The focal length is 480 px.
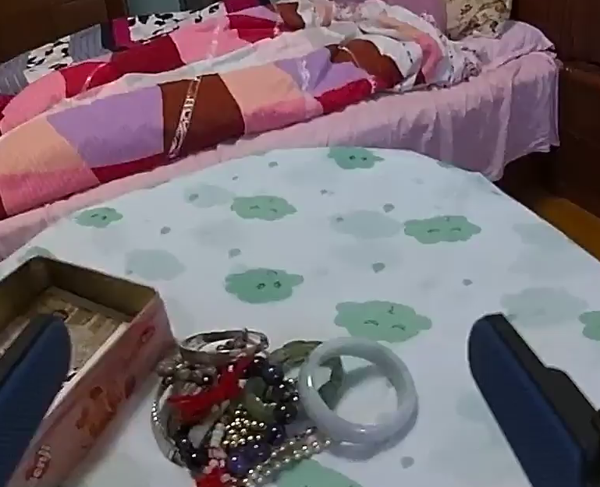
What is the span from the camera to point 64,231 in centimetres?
49.3

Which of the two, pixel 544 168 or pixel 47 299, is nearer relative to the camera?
pixel 47 299

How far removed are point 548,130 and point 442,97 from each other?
45.1 cm

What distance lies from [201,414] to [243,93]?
0.917m

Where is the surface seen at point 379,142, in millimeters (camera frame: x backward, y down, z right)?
(-1111, -238, 191)

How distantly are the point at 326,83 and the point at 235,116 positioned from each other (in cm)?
27.5

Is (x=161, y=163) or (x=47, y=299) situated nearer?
(x=47, y=299)

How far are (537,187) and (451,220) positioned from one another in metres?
1.323

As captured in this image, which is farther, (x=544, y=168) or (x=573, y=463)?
(x=544, y=168)

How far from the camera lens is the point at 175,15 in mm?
2103

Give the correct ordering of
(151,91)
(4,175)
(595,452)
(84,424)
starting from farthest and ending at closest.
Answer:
(151,91) > (4,175) > (84,424) > (595,452)

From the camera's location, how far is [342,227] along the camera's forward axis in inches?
17.88

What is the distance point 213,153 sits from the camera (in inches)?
39.88

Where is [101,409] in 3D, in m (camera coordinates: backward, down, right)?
(-0.284, 0.113, -0.128)

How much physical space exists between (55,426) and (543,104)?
1.492 m

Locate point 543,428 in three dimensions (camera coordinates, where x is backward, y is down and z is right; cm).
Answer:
(-7.8, 3.6, 4.6)

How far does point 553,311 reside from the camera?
31.9 cm

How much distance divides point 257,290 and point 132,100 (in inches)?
29.96

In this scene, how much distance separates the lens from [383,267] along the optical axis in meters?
0.399

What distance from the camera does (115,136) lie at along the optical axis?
3.062 feet

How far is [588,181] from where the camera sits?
1.341 meters

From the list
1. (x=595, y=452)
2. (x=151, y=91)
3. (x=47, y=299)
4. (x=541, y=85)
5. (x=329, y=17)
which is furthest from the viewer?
(x=329, y=17)

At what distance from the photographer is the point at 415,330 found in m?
0.337
